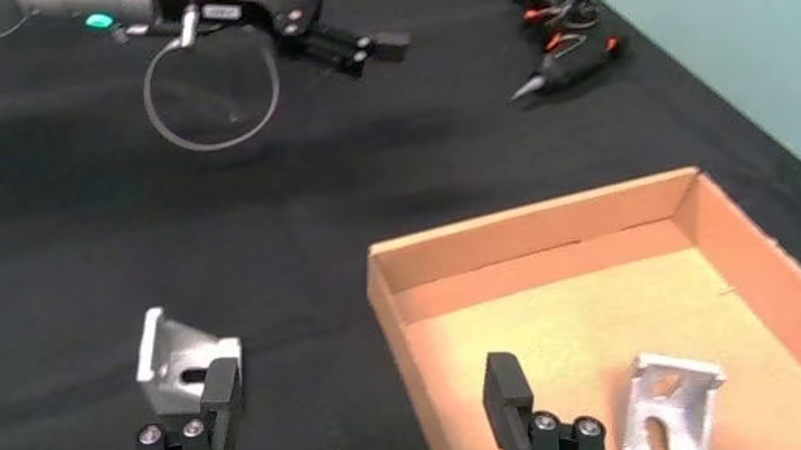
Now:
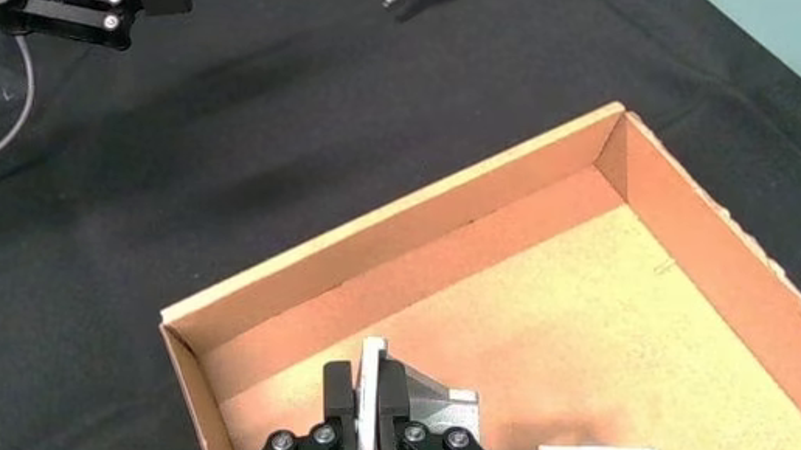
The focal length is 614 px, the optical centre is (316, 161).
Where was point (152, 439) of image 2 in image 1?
[339, 346]
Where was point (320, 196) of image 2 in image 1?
[463, 212]
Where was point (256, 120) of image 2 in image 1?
[416, 158]
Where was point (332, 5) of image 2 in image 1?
[472, 93]
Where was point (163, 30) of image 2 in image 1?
[347, 92]
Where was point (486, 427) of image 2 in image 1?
[589, 372]
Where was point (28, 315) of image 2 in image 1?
[248, 256]
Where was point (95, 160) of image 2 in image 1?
[297, 167]
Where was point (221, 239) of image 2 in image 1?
[390, 229]
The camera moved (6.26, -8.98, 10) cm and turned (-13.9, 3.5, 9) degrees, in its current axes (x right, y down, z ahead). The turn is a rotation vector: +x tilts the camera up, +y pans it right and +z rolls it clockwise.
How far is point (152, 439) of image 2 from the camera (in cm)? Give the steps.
Same point in image 1: (339, 346)
Lens distortion: small
Corrected for the turn = (339, 346) rotated by (13.9, -3.5, -9) degrees = (317, 189)
Disparity in y = 189 − 439 = -250 px
Pixels from centre = 189 − 161 = 28 px
Depth = (focal length × move down − pixels from centre × move ahead) / disparity = (614 × (-8.98) − 28 × 10) / (-250) = (-5513.72 − 280) / (-250) = -5793.72 / (-250) = 23.2 cm
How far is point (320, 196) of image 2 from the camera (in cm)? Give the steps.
Same point in image 1: (463, 212)
Lens distortion: small
Corrected for the turn = (463, 212) rotated by (13.9, -3.5, -9) degrees = (420, 42)
Disparity in y = 42 − 196 = -154 px
Pixels from centre = 42 − 161 = -119 px
Depth = (focal length × move down − pixels from centre × move ahead) / disparity = (614 × (-8.98) − (-119) × 10) / (-154) = (-5513.72 − (-1190)) / (-154) = -4323.72 / (-154) = 28.1 cm
